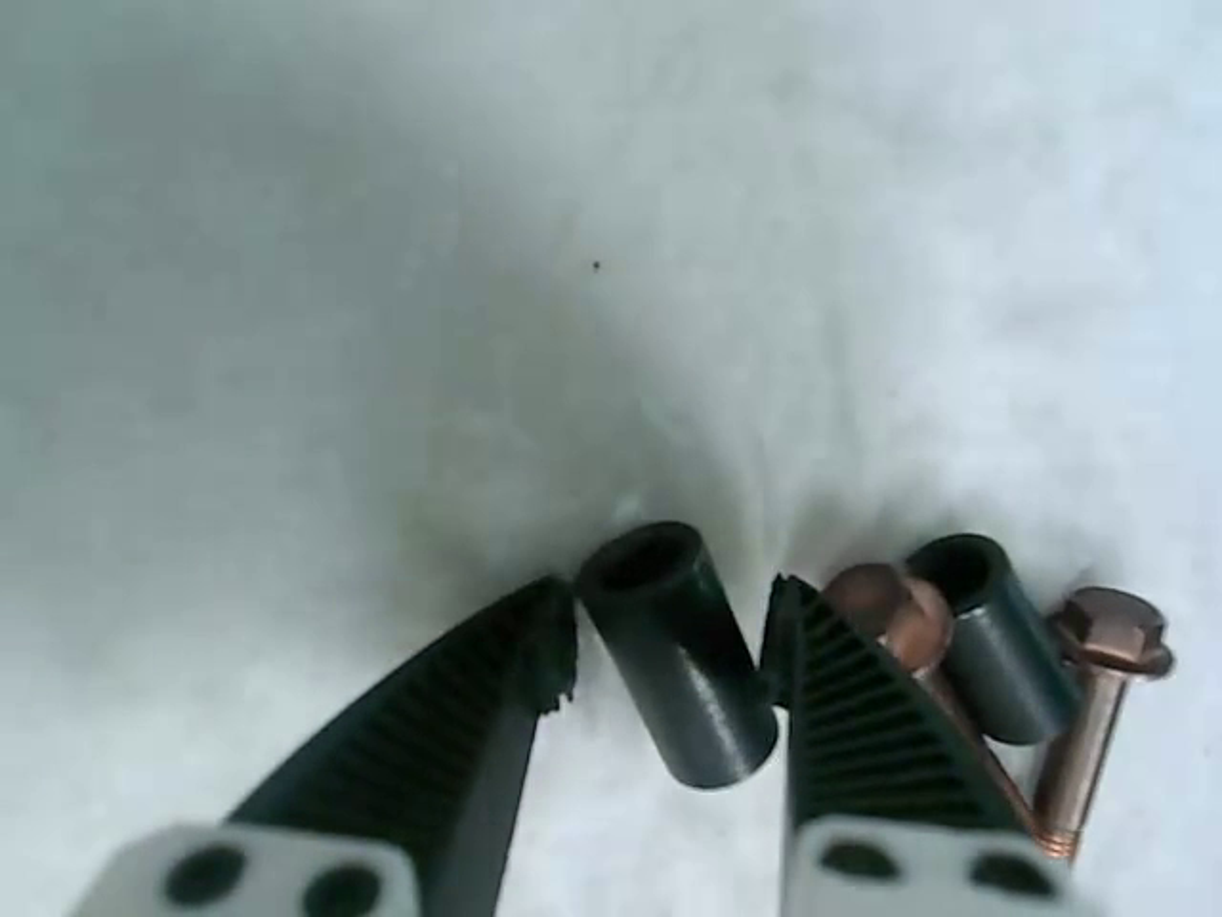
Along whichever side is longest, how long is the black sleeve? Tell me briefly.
Roughly 40 millimetres at its longest.

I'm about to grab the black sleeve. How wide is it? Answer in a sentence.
I'd say 19 millimetres.

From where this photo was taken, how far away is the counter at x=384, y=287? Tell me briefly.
Roughly 106 millimetres.

